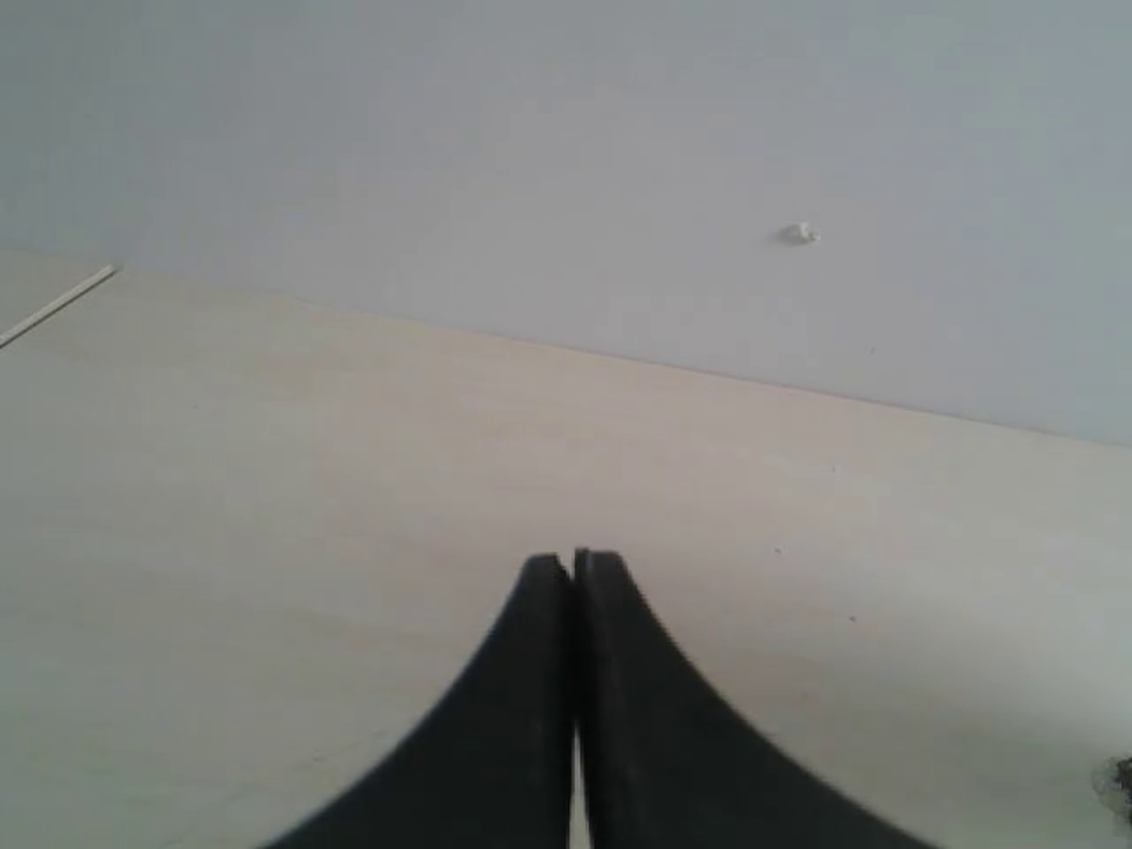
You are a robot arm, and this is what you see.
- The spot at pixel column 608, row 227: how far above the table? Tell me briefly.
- Its height is 4.2 inches.
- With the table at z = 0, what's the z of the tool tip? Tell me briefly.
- I'd estimate 8.3 inches.
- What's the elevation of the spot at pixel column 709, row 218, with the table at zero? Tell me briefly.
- Its height is 5.0 inches.
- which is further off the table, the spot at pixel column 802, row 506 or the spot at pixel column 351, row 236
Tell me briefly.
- It's the spot at pixel column 351, row 236.
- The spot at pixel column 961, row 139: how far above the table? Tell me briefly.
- It's 8.3 inches up.
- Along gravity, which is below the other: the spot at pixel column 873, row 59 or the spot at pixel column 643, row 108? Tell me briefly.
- It's the spot at pixel column 643, row 108.
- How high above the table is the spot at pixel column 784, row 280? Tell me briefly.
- Its height is 3.5 inches.
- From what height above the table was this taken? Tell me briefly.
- It's 11.6 inches up.
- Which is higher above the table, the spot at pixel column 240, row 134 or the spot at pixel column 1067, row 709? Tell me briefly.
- It's the spot at pixel column 240, row 134.
